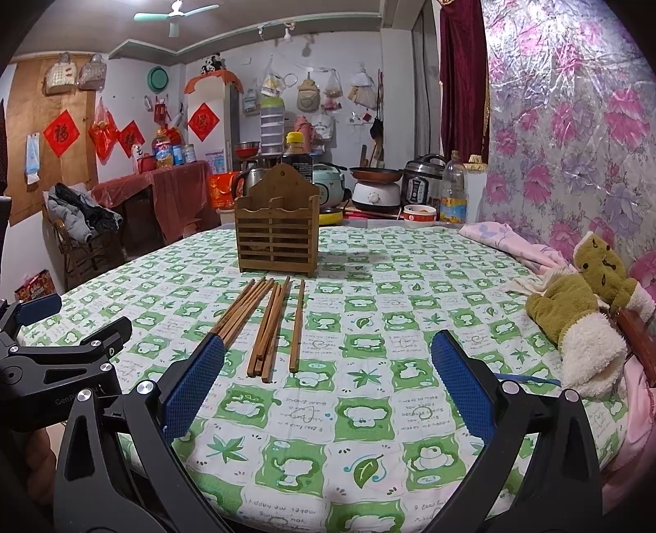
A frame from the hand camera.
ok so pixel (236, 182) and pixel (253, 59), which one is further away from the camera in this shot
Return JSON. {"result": "pixel (253, 59)"}
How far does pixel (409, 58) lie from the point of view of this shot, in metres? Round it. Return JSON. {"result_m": 1.8}
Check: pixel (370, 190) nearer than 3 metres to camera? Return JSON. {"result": true}
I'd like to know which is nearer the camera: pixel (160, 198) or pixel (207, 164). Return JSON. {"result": "pixel (160, 198)"}
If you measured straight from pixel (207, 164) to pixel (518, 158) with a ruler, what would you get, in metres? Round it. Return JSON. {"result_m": 2.4}
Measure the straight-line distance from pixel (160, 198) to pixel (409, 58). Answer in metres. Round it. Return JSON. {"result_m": 2.6}
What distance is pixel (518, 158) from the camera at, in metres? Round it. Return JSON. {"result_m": 0.5}
